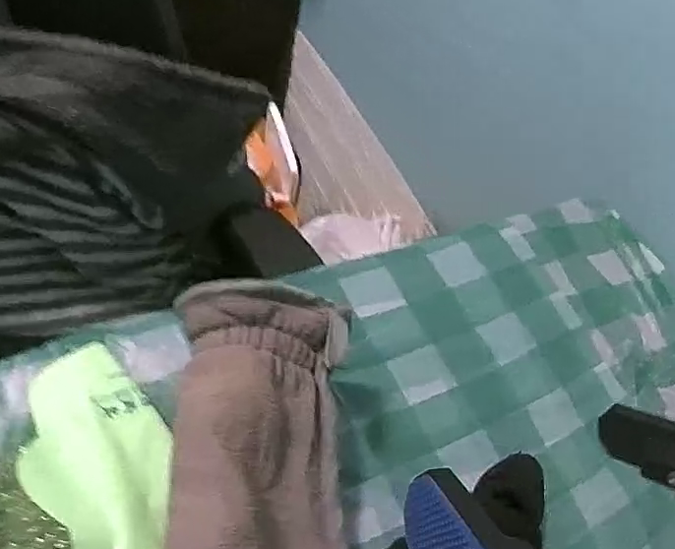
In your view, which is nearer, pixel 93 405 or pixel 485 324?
pixel 93 405

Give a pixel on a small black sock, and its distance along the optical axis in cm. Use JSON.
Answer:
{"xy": [512, 501], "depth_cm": 27.9}

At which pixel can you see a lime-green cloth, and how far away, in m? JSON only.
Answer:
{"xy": [105, 470], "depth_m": 0.256}

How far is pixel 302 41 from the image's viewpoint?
1071 mm

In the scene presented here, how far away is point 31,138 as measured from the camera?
0.384m

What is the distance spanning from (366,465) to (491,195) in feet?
1.552

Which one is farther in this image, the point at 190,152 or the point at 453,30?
the point at 453,30

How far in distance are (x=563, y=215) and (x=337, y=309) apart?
26.7 centimetres

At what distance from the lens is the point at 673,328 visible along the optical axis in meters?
0.422

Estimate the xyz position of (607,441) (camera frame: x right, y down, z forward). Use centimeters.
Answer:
(9.5, 5.3, 18.6)

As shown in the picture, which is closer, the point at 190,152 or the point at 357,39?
the point at 190,152

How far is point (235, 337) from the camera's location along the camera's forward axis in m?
0.264

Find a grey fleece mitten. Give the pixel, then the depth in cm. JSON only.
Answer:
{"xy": [257, 522], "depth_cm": 22.2}

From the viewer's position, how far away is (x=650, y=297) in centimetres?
43.4

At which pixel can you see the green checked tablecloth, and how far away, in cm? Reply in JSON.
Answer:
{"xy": [533, 344], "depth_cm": 38.4}

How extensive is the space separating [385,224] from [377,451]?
1.727ft

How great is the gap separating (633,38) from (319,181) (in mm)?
750

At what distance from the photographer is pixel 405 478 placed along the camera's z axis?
1.020 ft

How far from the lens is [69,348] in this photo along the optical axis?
30.6cm

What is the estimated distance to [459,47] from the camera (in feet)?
2.268

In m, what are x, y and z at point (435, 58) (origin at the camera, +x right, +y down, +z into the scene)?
(0.138, -0.271, 0.737)
